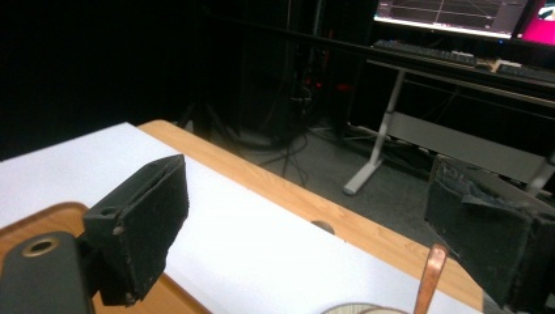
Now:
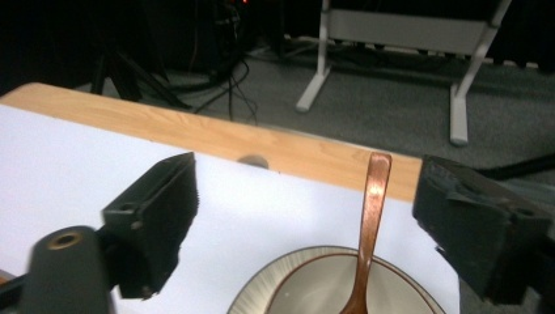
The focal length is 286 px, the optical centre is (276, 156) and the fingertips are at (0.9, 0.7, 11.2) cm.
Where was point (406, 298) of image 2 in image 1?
out of view
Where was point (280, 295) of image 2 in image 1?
out of view
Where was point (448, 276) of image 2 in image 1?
out of view
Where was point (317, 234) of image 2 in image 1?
[373, 297]
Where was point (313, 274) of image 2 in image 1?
out of view
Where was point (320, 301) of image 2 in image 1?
out of view
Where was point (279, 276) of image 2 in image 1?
out of view
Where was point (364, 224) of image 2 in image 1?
[421, 292]
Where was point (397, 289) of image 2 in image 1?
out of view
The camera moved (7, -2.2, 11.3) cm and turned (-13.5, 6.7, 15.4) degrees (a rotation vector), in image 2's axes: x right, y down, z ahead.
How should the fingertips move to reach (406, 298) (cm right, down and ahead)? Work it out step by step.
Same point in image 1: out of view, so can't triangulate
Depth by eye ~ 19.4 cm
Right of the camera ~ 8.9 cm
Down from the camera ~ 9.8 cm
From the fingertips = (right, down, depth) - fingertips = (8.9, 9.8, 19.4) - (0.9, 0.7, 11.2) = (8.0, 9.1, 8.2) cm
Would closing now pinch that exact spot? no
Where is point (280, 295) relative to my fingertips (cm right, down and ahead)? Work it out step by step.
Same point in image 1: out of view, so can't triangulate
Depth by eye ~ 19.5 cm
Right of the camera = (x - centre x) * depth / focal length = (280 - 276) * 19.5 / 286 = 0.3 cm
Down from the camera = (y - centre y) * depth / focal length = (295 - 156) * 19.5 / 286 = 9.5 cm
From the fingertips = (right, down, depth) - fingertips = (0.3, 9.5, 19.5) - (0.9, 0.7, 11.2) = (-0.6, 8.8, 8.3) cm
Would closing now pinch that exact spot? no
